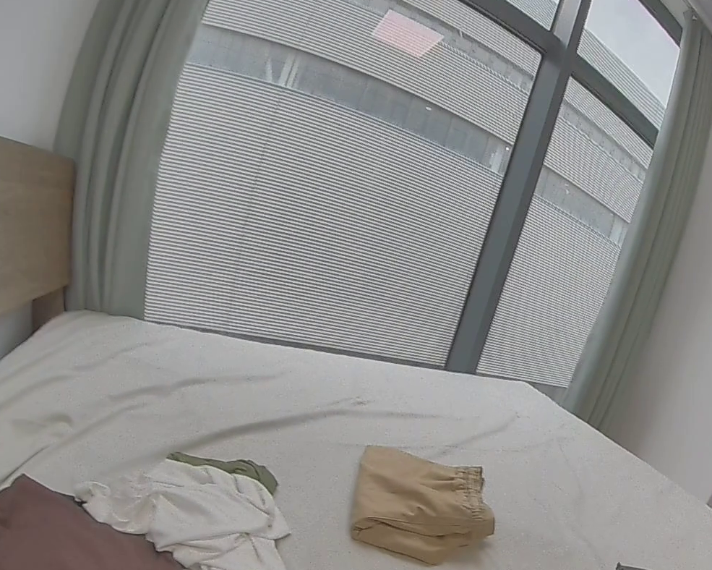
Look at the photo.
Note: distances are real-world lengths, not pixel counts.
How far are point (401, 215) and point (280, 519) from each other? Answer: about 129.9 centimeters
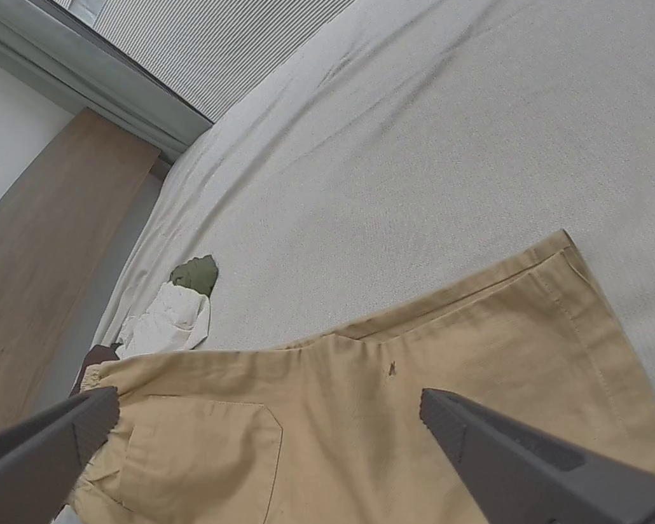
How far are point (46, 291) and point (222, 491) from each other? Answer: about 93.3 centimeters
